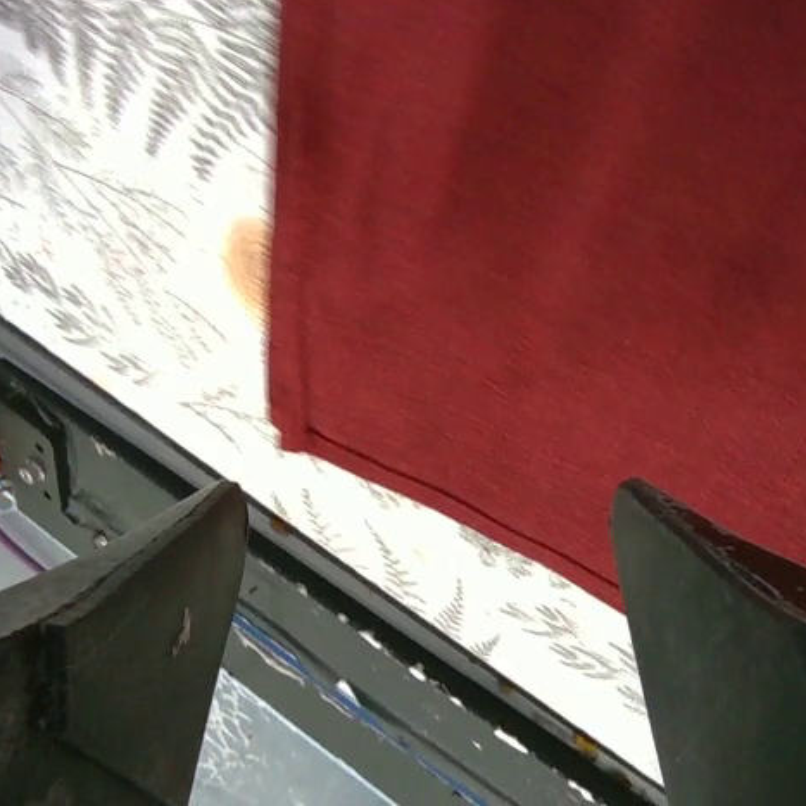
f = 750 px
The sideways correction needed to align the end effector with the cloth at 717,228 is 2.5 inches to the right.
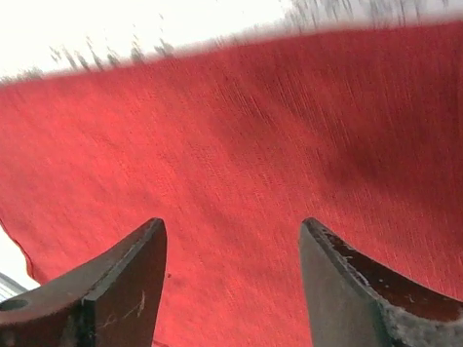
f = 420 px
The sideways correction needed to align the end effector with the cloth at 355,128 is 1.6 inches to the right.
